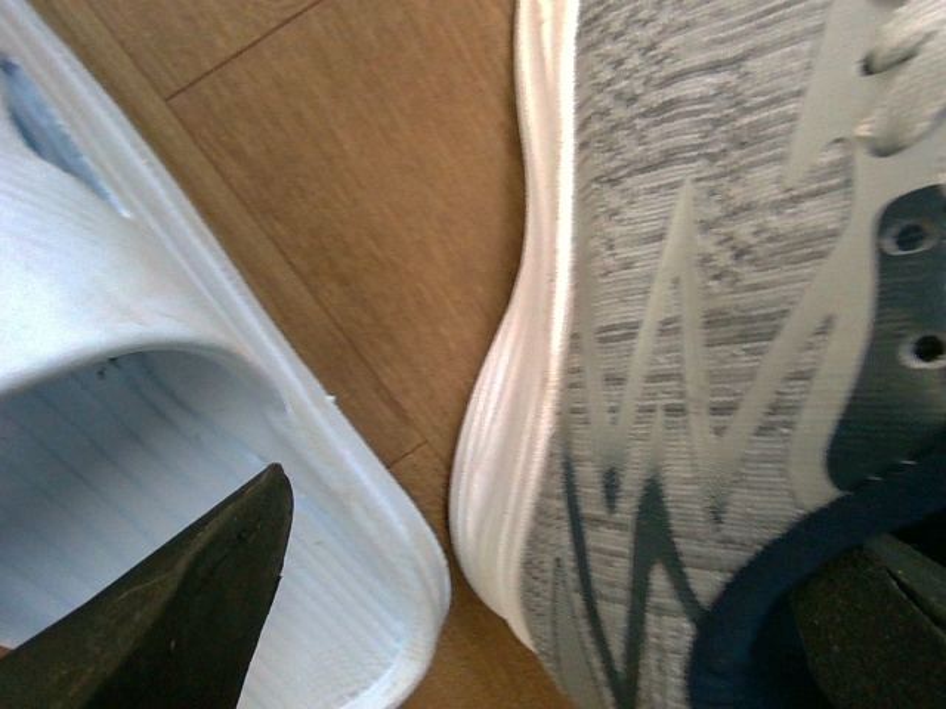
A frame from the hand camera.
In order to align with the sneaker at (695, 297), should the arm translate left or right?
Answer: right
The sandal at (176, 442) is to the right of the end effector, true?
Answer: no
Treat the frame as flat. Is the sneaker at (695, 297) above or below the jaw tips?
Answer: above
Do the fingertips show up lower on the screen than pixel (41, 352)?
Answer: yes
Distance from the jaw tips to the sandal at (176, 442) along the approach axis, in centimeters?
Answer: 3.0
